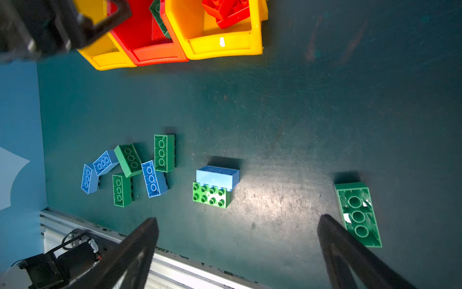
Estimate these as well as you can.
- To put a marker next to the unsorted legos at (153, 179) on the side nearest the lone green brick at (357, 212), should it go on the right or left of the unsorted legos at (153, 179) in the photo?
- right
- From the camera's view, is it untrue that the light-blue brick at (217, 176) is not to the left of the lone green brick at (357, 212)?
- yes
